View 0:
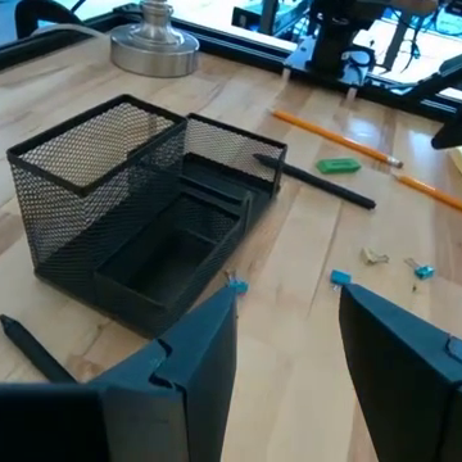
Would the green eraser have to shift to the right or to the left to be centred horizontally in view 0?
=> Left
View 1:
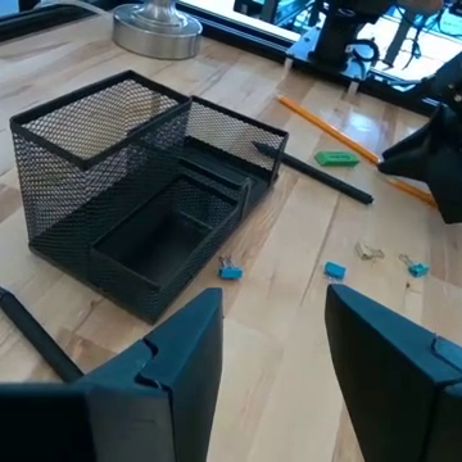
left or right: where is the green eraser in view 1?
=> Right
